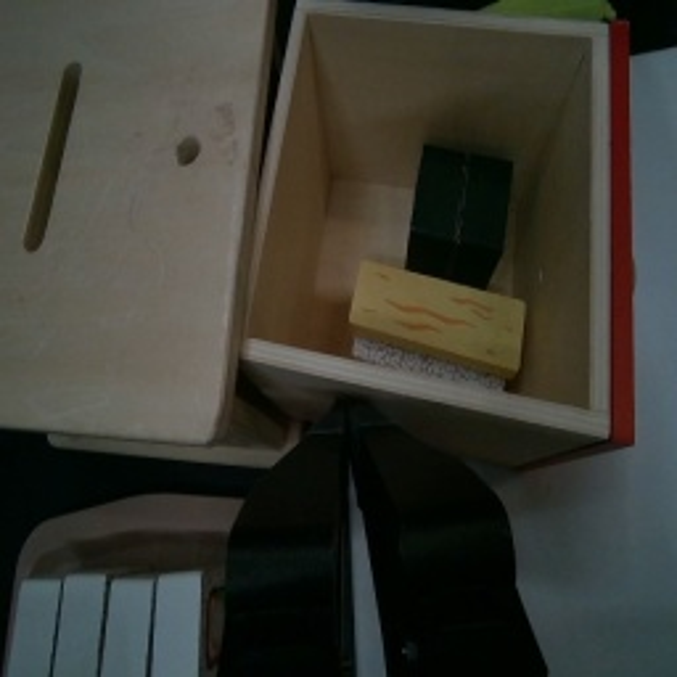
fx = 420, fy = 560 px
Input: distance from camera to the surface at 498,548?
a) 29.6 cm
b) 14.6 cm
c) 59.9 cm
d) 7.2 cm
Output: d
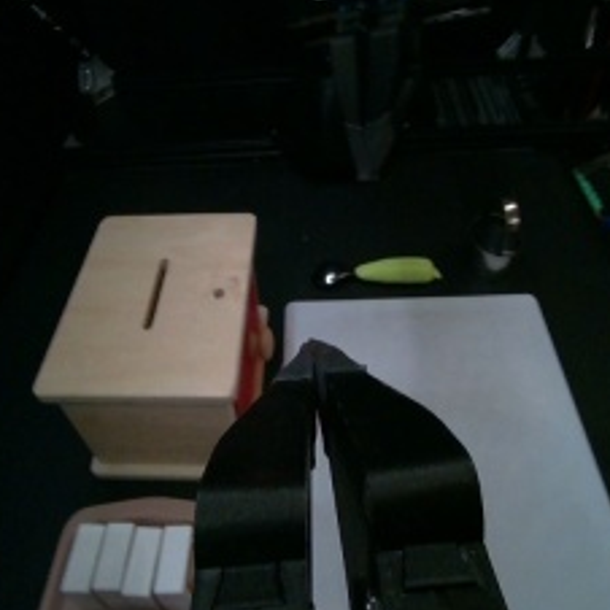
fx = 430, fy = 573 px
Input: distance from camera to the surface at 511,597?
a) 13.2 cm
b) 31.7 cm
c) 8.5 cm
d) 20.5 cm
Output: b
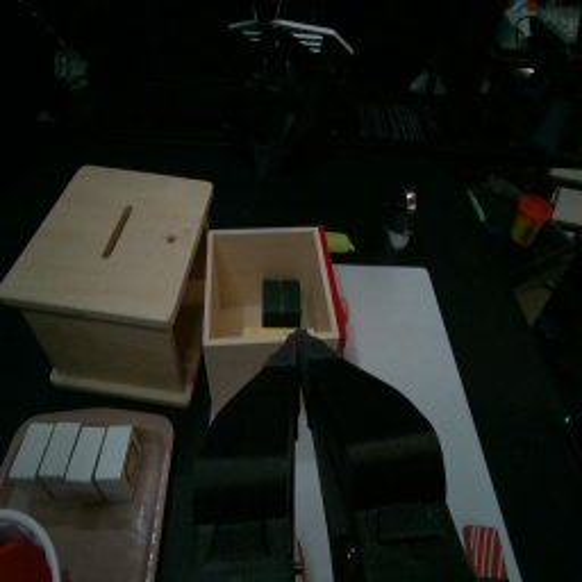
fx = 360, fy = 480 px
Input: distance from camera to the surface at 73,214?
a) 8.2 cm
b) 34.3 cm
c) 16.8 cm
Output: b
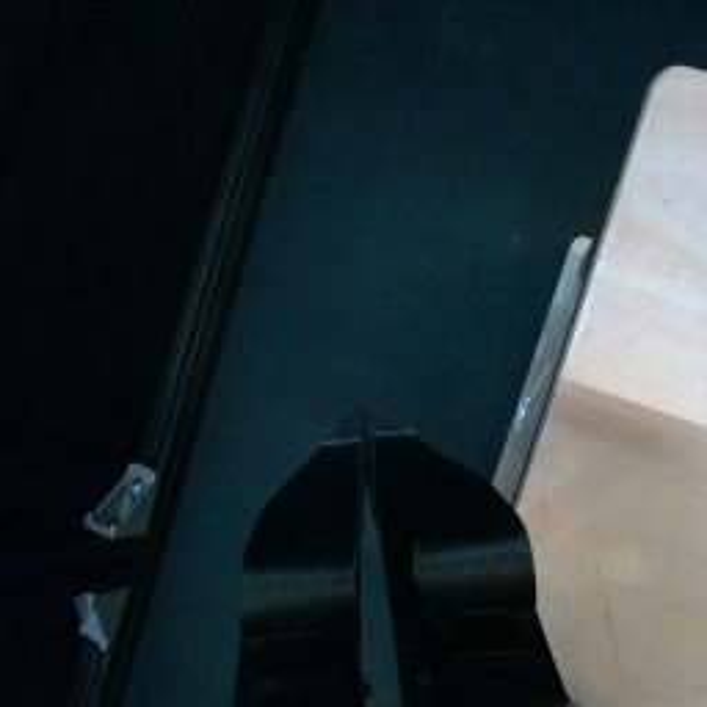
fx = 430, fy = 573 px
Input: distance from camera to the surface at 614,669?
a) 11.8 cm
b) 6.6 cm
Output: a
